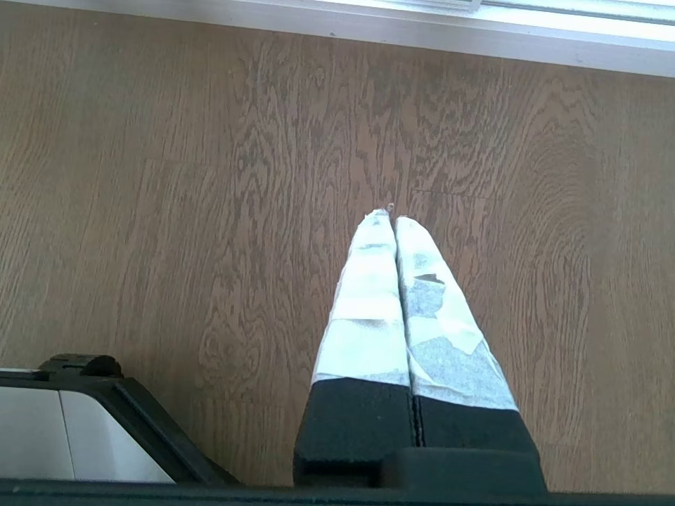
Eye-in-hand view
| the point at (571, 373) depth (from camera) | 642 millimeters |
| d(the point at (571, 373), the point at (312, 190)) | 464 millimeters |
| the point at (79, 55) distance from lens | 723 millimeters |
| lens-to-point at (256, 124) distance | 698 millimeters |
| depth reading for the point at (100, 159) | 698 millimeters |
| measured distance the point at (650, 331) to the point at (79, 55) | 971 millimeters |
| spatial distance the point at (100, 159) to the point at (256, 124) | 246 millimeters |
